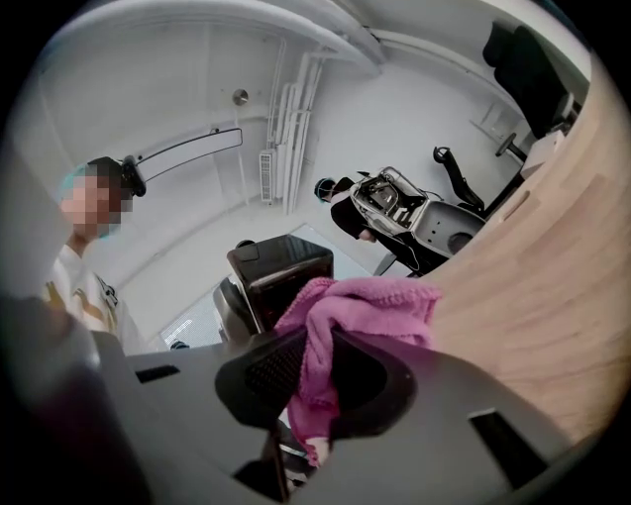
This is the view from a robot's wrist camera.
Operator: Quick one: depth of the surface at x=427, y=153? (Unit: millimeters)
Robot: 1257 millimeters, roughly.
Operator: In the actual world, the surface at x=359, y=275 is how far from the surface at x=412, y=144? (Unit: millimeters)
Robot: About 2126 millimeters, straight-line.
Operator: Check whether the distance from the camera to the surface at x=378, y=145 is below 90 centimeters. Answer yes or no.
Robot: no
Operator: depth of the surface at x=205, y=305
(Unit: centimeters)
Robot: Close to 187.6 centimeters.
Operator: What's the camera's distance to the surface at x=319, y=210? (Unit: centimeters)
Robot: Looks like 290.3 centimeters.
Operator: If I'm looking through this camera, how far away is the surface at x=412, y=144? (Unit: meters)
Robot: 1.305 meters or so.
